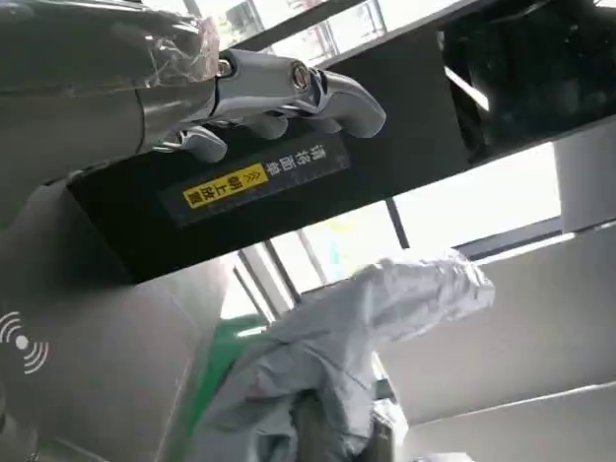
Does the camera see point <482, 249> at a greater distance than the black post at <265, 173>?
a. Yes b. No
a. Yes
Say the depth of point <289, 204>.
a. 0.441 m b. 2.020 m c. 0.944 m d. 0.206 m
a. 0.441 m
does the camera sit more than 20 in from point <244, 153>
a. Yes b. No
b. No
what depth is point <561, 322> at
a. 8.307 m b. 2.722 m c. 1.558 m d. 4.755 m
b. 2.722 m
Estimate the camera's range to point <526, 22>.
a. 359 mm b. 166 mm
a. 359 mm
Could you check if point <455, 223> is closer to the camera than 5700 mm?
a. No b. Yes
b. Yes
